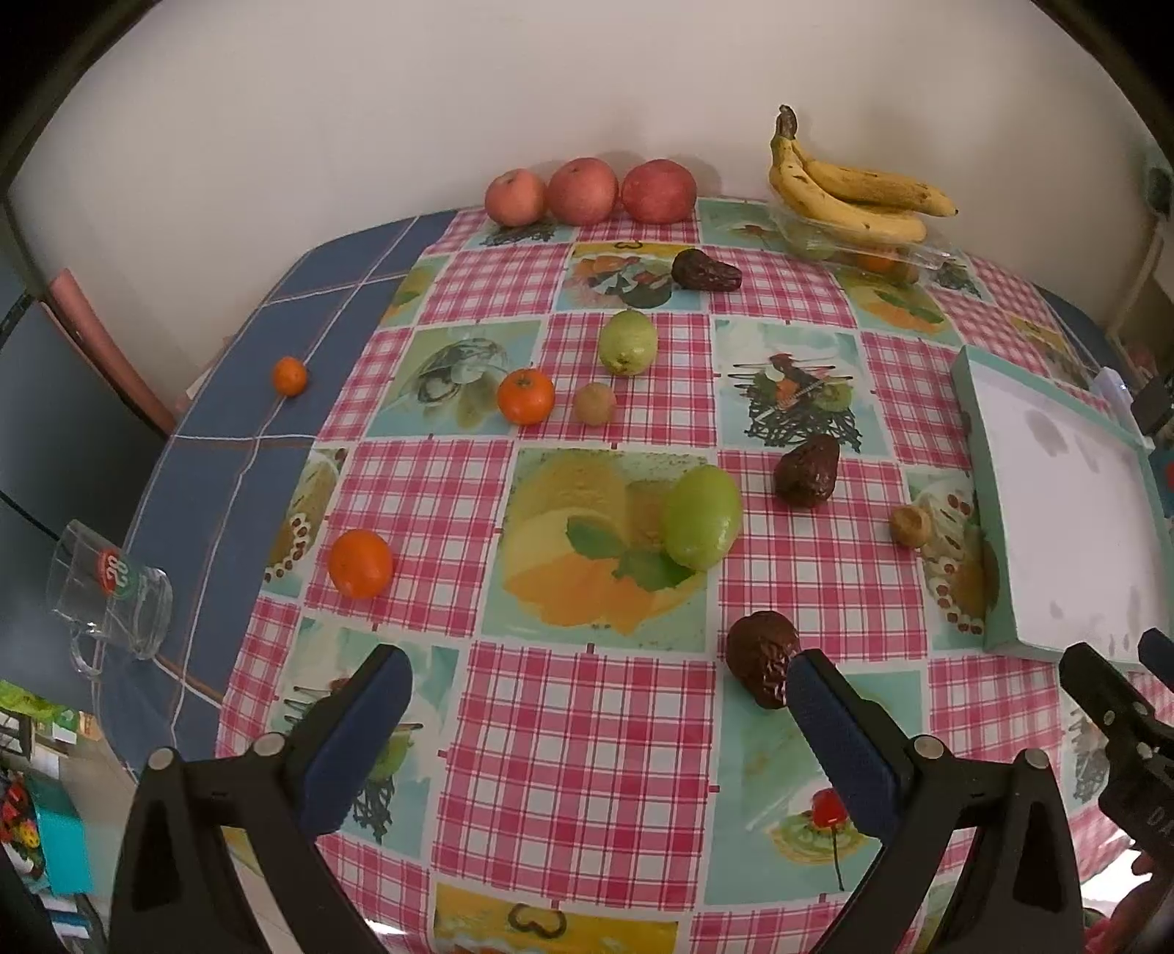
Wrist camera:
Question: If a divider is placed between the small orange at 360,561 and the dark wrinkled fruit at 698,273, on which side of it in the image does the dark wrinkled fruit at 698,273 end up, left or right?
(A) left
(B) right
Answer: (B) right

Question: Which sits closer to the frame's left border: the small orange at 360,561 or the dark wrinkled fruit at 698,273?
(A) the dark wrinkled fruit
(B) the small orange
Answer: (B) the small orange

